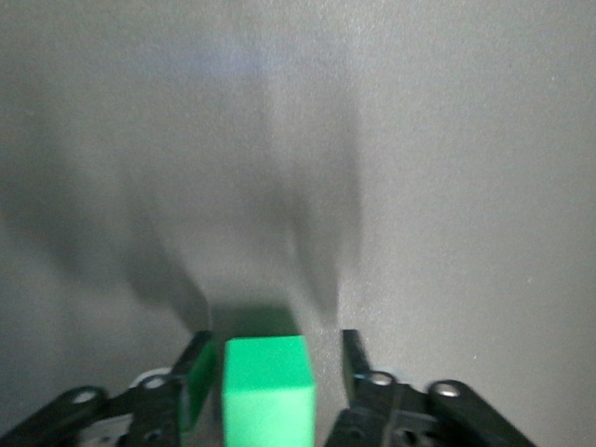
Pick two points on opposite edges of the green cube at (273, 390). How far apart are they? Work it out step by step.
True size ≈ 3.4 cm
Edges: (222, 390), (315, 390)
Apparent size = 315 − 222 = 93 px
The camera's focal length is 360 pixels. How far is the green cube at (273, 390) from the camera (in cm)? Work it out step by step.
Distance from the camera = focal length × true size / apparent size = 360 × 3.4 / 93 = 13.2 cm
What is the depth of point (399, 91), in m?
0.148
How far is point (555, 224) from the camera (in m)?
0.172
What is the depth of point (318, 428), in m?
0.189
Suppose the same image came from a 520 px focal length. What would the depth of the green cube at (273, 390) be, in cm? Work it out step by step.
Distance from the camera = focal length × true size / apparent size = 520 × 3.4 / 93 = 19.0 cm
